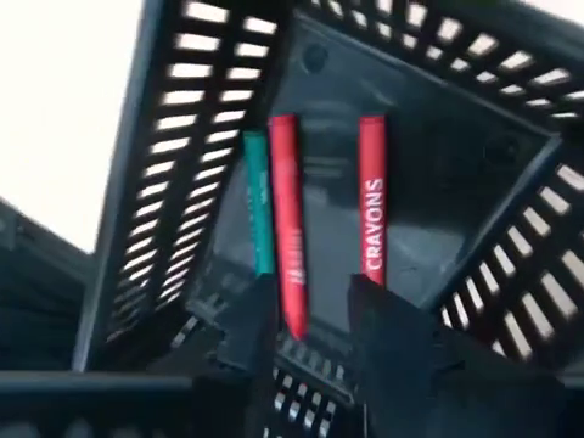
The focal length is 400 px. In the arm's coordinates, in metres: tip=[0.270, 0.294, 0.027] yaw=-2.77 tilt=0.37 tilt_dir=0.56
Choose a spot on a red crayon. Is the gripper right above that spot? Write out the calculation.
Red crayon: pixel (286, 181)
Spot straight below the gripper: (344, 235)
Error right in the picture ≈ -0.020 m
Error up in the picture ≈ 0.020 m
Picture right, in the arm's axes = (cos(yaw), sin(yaw)) = (cos(-2.77), sin(-2.77)) = (-0.932, -0.363)
Picture up, in the arm's axes = (-sin(yaw), cos(yaw)) = (0.363, -0.932)
Move = error right * picture right + error up * picture up = -0.020 * (-0.932, -0.363) + 0.020 * (0.363, -0.932) = (0.026, -0.011) m
Target = tip + move = (0.270, 0.294) + (0.026, -0.011) = (0.296, 0.283) m
Distance to move = sqrt(0.026^2 + (-0.011)^2) = 0.028 m
Lined up (within 0.02 m)? 0.028 >= 0.02, so no
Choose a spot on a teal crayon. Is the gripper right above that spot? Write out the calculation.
Teal crayon: pixel (256, 145)
Spot straight below the gripper: (344, 235)
Error right in the picture ≈ -0.031 m
Error up in the picture ≈ 0.030 m
Picture right, in the arm's axes = (cos(yaw), sin(yaw)) = (cos(-2.77), sin(-2.77)) = (-0.932, -0.363)
Picture up, in the arm's axes = (-sin(yaw), cos(yaw)) = (0.363, -0.932)
Move = error right * picture right + error up * picture up = -0.031 * (-0.932, -0.363) + 0.030 * (0.363, -0.932) = (0.040, -0.017) m
Target = tip + move = (0.270, 0.294) + (0.040, -0.017) = (0.310, 0.277) m
Distance to move = sqrt(0.040^2 + (-0.017)^2) = 0.043 m
Lined up (within 0.02 m)? 0.043 >= 0.02, so no
